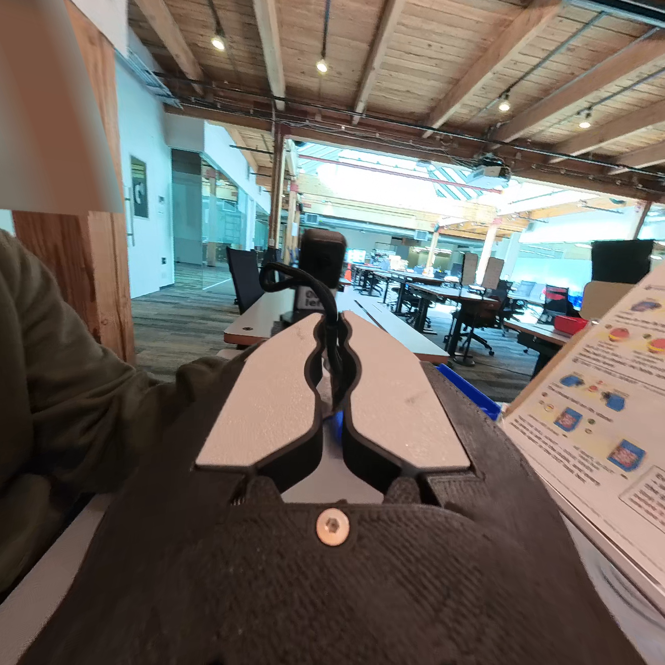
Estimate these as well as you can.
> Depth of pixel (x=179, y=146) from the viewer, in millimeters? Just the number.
4652
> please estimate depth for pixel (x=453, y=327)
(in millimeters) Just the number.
3635
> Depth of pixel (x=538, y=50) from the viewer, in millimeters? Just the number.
3047
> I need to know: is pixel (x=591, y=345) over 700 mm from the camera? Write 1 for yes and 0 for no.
0
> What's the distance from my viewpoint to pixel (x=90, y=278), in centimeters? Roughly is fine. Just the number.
74
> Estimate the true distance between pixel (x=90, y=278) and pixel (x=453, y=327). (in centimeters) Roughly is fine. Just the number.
365
